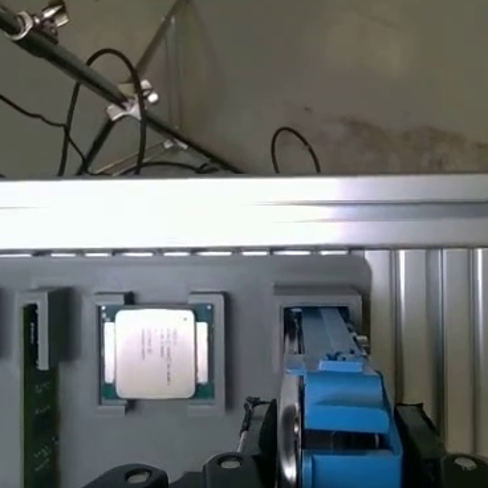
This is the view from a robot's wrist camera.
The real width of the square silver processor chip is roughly 3.8cm.
